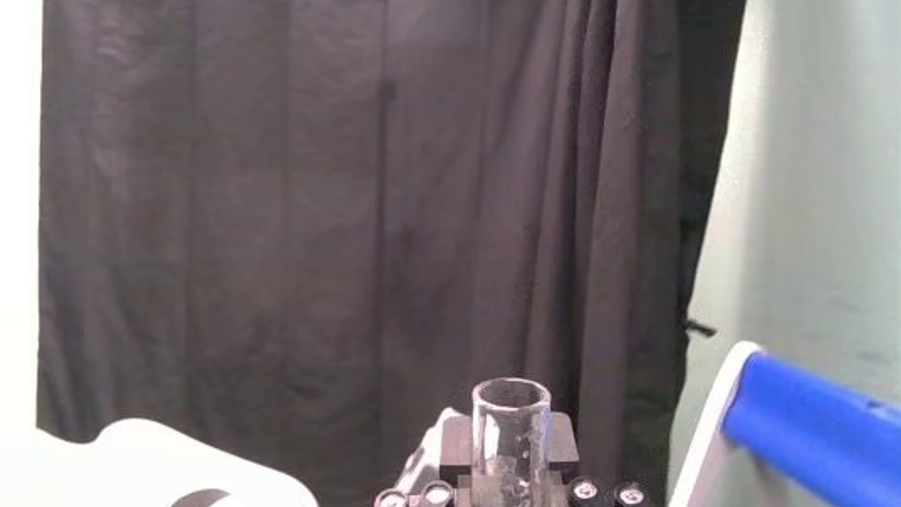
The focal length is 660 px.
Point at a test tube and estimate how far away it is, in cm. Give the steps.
Pixel: (517, 462)
Edges: (472, 474), (547, 474)
Span in the image = 547 - 472 = 75 px
Real span ≈ 1.7 cm
Depth = focal length × real span / span in the image = 660 × 1.7 / 75 = 15.0 cm
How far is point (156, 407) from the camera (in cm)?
130.8
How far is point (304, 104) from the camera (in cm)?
127.2
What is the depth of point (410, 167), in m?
1.251
